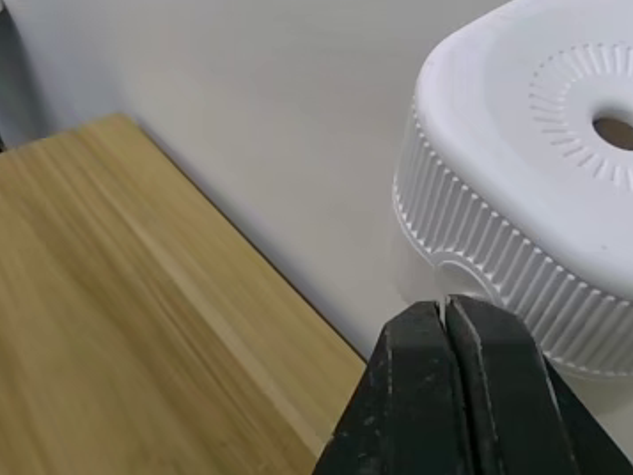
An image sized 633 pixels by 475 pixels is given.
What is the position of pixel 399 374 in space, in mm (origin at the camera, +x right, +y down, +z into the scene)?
(9, 15, 73)

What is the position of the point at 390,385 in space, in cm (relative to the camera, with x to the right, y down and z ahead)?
(0.8, 1.6, 7.2)

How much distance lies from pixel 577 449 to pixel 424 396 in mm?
16

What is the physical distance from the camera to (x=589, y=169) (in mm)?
91

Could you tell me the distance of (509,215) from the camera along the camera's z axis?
86mm

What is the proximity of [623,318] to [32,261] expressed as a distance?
0.478 meters

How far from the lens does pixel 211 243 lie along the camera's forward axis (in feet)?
1.642

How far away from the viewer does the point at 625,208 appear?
8.6 centimetres

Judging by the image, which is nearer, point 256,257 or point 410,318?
point 410,318

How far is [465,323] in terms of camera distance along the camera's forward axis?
0.263ft

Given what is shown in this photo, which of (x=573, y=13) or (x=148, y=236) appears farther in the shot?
(x=148, y=236)

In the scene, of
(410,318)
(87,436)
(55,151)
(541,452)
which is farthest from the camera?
(55,151)

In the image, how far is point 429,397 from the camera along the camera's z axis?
0.069 m

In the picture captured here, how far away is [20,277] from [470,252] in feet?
1.482

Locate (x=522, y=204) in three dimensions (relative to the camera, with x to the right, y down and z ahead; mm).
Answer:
(26, -4, 85)

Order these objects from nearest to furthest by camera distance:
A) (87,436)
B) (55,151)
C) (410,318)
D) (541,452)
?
(541,452) < (410,318) < (87,436) < (55,151)

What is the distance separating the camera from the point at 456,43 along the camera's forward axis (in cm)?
10.3

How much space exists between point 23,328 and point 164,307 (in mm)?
87

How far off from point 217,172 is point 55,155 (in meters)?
0.173

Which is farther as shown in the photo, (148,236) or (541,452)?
(148,236)

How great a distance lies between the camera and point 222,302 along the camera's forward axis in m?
0.458

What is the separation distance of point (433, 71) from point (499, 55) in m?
0.011

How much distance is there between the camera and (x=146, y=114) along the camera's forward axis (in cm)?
58.1
